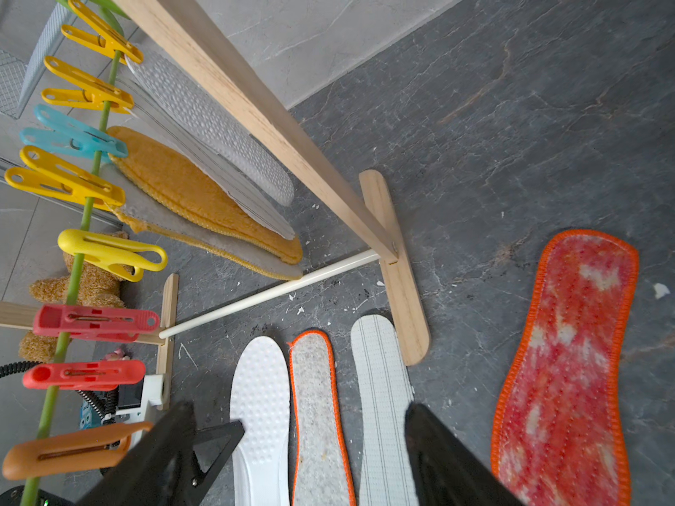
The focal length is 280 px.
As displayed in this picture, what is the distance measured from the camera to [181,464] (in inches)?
3.09

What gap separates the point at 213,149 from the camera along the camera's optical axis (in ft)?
0.917

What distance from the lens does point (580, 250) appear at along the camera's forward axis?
26.1 centimetres

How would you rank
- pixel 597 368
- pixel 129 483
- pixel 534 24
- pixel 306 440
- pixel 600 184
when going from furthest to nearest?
pixel 534 24 > pixel 306 440 > pixel 600 184 > pixel 597 368 > pixel 129 483

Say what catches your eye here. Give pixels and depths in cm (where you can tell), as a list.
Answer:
- lime-green hanger (87, 205)
- orange-yellow insole (198, 197): 23.3 cm

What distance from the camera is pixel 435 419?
0.278 feet

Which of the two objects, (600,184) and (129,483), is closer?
(129,483)

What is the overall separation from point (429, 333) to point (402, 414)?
3.05 inches

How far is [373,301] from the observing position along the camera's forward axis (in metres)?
0.333

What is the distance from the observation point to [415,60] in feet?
1.335

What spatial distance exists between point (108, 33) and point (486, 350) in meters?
0.398

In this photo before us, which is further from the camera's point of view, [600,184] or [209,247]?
[600,184]

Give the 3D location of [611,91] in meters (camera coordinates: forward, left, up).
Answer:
(0.294, -0.248, 0.138)

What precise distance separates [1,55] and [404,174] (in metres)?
0.595

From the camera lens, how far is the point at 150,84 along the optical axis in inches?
8.60

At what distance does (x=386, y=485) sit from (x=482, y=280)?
20.2 cm

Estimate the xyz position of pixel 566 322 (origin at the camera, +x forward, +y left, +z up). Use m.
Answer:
(0.250, -0.180, -0.052)

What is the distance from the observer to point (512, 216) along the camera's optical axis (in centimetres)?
29.8
